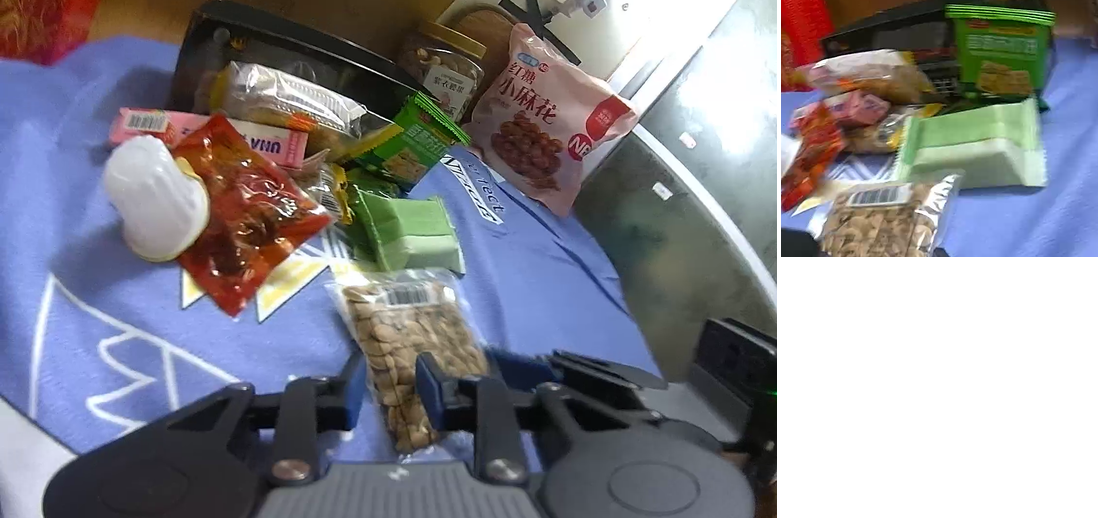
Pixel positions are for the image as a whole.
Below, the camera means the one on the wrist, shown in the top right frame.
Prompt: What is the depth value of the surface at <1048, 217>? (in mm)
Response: 163 mm.

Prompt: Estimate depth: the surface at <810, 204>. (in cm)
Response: 23.7 cm.

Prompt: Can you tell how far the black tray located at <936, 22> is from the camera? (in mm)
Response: 289 mm.

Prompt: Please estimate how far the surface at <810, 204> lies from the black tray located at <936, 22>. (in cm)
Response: 17.3 cm.

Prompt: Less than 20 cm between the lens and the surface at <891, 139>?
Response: No.

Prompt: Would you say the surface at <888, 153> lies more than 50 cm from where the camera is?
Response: No.

